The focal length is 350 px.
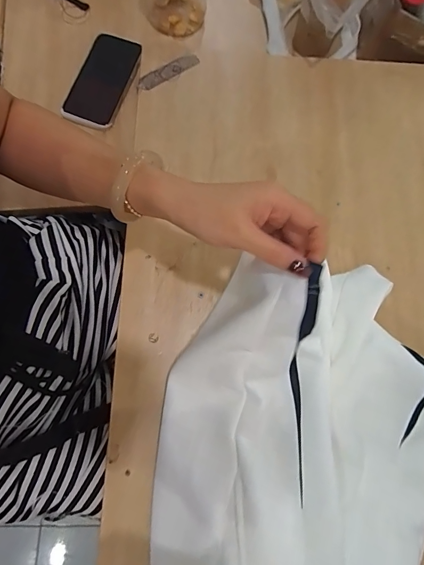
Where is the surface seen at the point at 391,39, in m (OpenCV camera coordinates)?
(0.277, -0.377, 0.528)

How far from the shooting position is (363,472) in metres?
0.384

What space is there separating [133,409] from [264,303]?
213mm

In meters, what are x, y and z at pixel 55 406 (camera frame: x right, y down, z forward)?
(-0.183, 0.143, 0.419)

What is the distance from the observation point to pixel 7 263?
1.319ft

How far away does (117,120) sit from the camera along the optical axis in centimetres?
52.0

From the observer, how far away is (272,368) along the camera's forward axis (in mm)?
358

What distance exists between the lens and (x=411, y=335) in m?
0.459

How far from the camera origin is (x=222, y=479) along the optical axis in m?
0.368

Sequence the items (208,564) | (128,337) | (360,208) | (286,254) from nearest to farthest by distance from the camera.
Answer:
(286,254) < (208,564) < (128,337) < (360,208)

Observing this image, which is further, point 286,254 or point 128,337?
point 128,337

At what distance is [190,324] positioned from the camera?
1.431 ft

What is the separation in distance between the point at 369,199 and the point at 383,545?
1.296 feet

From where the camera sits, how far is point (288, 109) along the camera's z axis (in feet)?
1.682

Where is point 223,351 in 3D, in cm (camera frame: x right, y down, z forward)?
(1.1, 6.6, 35.6)

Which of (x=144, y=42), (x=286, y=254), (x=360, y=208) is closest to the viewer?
(x=286, y=254)

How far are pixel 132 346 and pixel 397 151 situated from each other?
1.485ft

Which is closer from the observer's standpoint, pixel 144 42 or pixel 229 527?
pixel 229 527

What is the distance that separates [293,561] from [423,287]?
34.1 centimetres

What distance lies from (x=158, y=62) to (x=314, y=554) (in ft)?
2.037

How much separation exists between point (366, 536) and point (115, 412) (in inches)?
11.21

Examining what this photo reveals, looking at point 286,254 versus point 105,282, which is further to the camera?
point 105,282

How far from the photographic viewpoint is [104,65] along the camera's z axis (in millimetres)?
551
